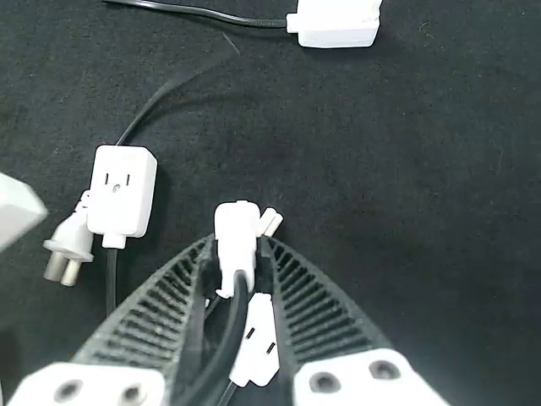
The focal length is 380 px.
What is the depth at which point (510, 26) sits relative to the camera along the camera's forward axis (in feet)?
0.81

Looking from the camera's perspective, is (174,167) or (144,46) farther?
(144,46)

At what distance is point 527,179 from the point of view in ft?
0.71

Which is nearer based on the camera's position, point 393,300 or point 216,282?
point 216,282

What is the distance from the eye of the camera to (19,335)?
0.679ft

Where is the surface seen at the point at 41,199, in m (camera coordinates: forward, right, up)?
(0.230, -0.133, -0.001)

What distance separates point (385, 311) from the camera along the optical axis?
19.9cm

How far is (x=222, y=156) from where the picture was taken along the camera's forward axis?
0.23 metres

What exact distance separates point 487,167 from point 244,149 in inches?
5.51

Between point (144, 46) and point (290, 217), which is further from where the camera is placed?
point (144, 46)

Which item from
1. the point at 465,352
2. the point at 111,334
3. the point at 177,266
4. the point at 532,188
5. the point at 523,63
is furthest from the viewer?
the point at 523,63

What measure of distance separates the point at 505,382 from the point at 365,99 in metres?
0.17

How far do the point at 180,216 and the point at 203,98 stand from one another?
0.256 ft

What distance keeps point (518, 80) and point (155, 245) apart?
0.24 m

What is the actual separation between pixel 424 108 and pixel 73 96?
0.22 m

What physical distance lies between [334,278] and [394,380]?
0.13 meters

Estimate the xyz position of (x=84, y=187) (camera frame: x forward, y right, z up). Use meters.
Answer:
(0.230, -0.108, 0.006)

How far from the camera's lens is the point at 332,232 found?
214mm

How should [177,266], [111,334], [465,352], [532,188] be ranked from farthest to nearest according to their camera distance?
[532,188], [465,352], [177,266], [111,334]

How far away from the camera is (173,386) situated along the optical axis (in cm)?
7.6

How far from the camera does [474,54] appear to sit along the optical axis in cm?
24.2

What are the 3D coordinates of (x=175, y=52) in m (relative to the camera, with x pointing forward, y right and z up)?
(0.256, -0.060, 0.096)

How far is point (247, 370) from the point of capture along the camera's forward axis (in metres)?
0.18
